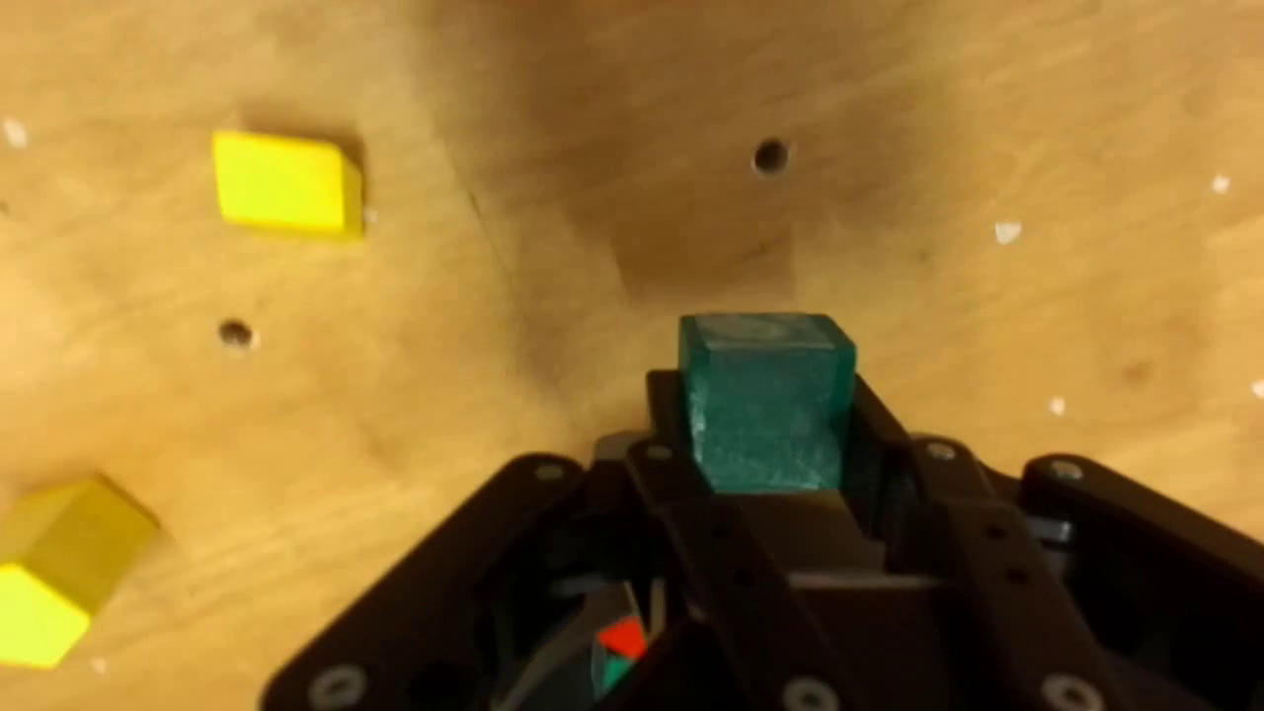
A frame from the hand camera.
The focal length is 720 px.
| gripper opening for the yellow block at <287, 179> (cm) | 2.2 |
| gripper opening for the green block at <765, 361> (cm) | 3.4 |
